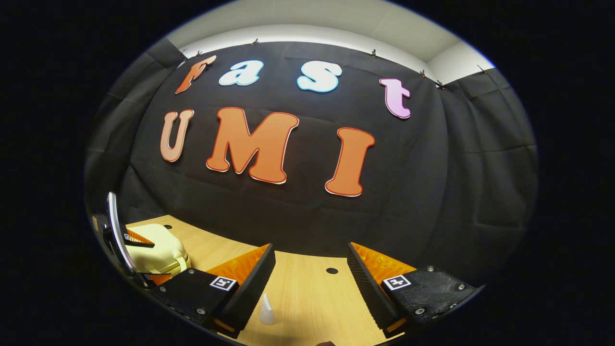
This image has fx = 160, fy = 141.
How far is the spot at (325, 289) from where the picture was taken? Tell me briefly. Answer: The camera is 42.0 cm from the spot at (325, 289).
does the camera sit more than 36 cm from the spot at (347, 172)
(yes/no) Answer: Yes.
I'm checking: the spot at (365, 117) further than 130 cm from the camera? (yes/no) Answer: No.
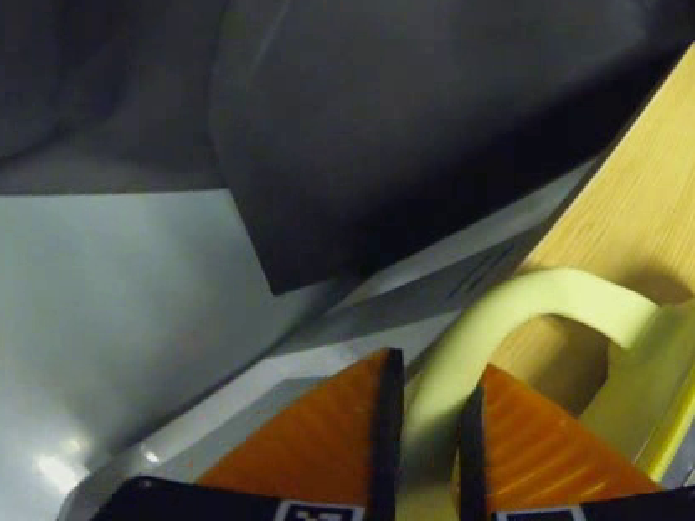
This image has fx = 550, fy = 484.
How far is the spot at (677, 0) from where the picture was taken? Tell me briefly. Answer: The camera is 37.6 cm from the spot at (677, 0).
does the camera sit more than 5.1 cm from the spot at (618, 459)
(yes/no) Answer: Yes.
I'm checking: the spot at (238, 71) further than 40 cm from the camera? (yes/no) Answer: Yes.
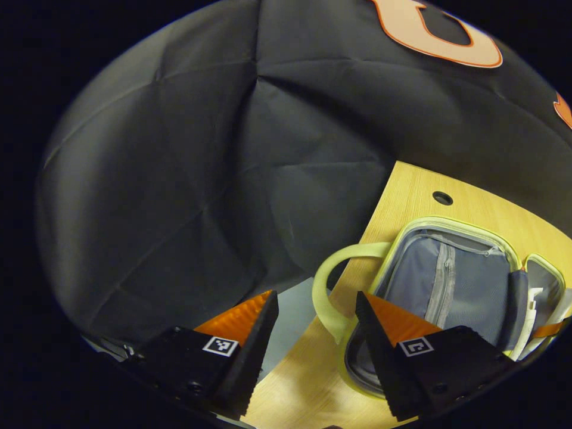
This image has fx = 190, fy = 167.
How far is the spot at (437, 238) from where the picture was taken? Tell me briefly. Answer: The camera is 22.0 cm from the spot at (437, 238).
does the camera sit more than 8 cm from the spot at (448, 261)
(yes/no) Answer: Yes.
I'm checking: the spot at (469, 270) further than 9 cm from the camera? (yes/no) Answer: Yes.
